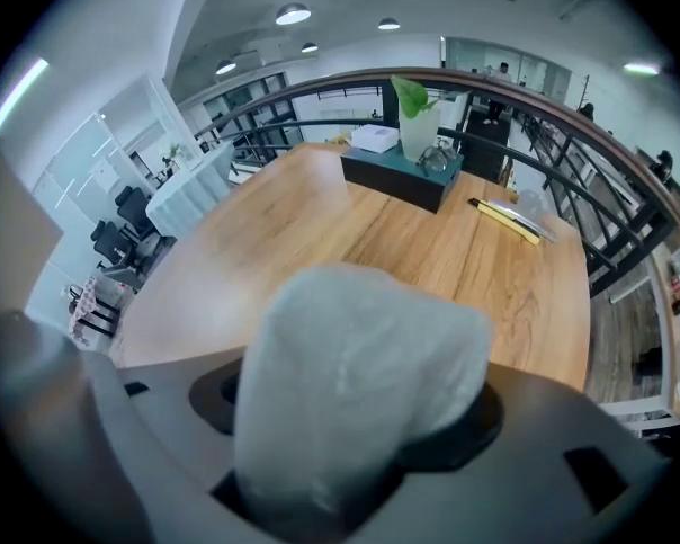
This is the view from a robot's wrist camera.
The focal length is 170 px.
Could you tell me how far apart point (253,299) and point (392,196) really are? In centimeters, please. Around 34.7 centimeters, point to point.
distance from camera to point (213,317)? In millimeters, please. The depth is 282 millimeters.
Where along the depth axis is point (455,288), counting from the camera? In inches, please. 8.8 inches, roughly.
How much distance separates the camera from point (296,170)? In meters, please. Estimated at 0.485 meters.
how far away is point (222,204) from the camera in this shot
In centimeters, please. Its depth is about 48.7 centimeters.
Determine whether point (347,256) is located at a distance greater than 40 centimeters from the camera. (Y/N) N.
